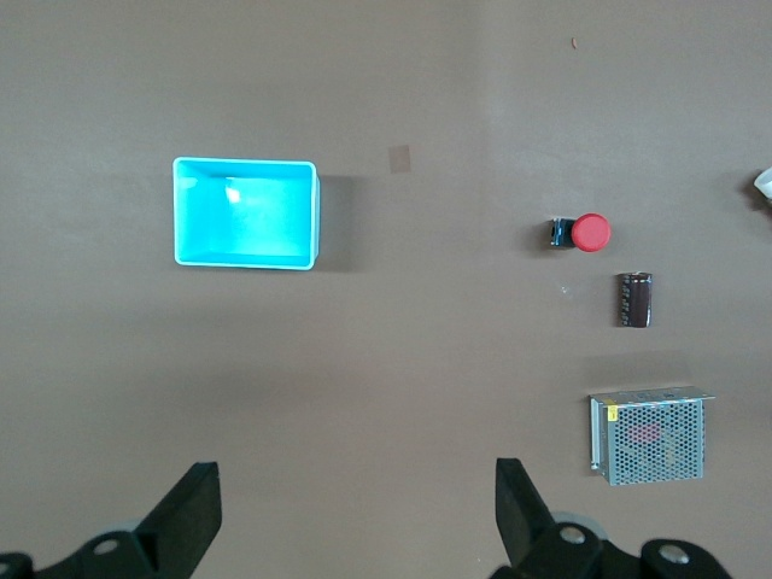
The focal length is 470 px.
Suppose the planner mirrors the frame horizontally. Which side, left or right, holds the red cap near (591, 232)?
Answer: Left
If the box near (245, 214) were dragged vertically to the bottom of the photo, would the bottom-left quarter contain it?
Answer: Yes
